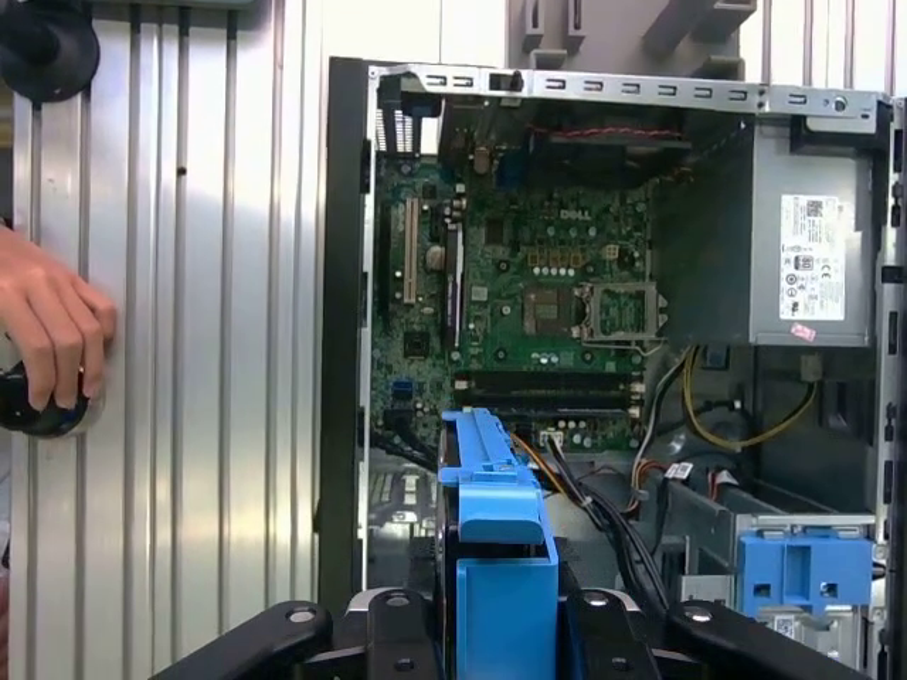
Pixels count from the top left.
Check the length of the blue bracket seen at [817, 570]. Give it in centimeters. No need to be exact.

It's 8 cm long.

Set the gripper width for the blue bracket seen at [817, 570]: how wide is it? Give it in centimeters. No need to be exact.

About 5 cm across.

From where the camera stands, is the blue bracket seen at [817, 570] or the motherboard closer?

The blue bracket is closer to the camera.

